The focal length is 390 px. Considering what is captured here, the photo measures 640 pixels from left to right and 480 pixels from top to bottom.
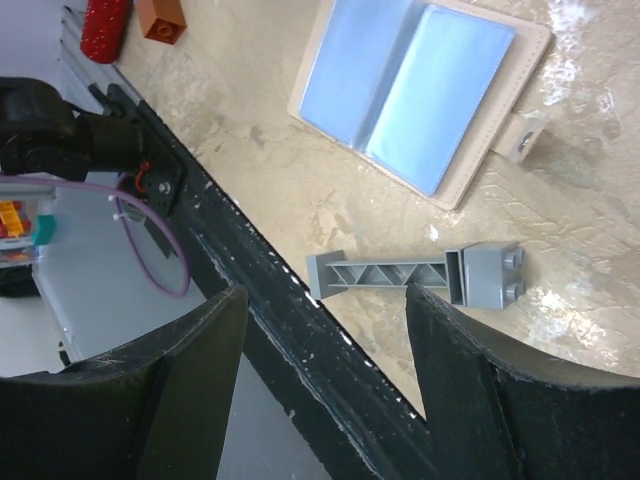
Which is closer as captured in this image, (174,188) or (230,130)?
(230,130)

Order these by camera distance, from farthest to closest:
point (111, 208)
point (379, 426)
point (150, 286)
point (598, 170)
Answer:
point (111, 208) > point (150, 286) > point (379, 426) > point (598, 170)

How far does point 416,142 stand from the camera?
23.5cm

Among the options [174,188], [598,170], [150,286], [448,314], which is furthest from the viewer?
[150,286]

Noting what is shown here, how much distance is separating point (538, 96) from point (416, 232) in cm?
10.2

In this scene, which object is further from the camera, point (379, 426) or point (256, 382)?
point (256, 382)

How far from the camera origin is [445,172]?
22.6 cm

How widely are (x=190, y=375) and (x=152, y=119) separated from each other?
439 mm

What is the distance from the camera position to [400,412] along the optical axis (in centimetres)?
28.2

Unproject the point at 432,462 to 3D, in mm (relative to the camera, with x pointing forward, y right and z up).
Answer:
(268, 72, -149)

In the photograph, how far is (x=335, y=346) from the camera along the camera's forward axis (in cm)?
31.3

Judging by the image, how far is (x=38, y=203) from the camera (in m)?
0.77

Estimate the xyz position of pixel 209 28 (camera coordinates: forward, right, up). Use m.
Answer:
(0.367, -0.112, 0.205)

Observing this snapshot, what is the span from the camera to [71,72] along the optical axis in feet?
1.94

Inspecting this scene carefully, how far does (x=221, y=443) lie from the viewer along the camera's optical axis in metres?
0.11

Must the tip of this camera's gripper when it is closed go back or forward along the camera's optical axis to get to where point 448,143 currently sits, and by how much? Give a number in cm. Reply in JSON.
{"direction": "forward", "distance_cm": 7.2}

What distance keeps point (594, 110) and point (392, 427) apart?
0.24 meters

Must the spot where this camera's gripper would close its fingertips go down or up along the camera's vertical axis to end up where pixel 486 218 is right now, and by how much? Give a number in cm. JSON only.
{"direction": "up", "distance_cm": 3.4}

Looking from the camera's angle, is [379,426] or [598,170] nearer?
[598,170]

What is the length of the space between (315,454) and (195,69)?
1.251 feet

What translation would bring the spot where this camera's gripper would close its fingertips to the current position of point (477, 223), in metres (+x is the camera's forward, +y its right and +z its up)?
(0.081, 0.089, 0.031)

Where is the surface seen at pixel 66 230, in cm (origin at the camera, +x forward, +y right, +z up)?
(68.3, -45.9, 2.7)

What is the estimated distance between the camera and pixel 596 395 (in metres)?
0.04

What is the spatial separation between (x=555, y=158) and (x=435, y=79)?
0.08 m

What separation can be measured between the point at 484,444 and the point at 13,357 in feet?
9.34

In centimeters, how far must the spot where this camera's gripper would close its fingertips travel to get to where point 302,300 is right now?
18.5

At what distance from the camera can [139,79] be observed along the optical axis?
467 mm
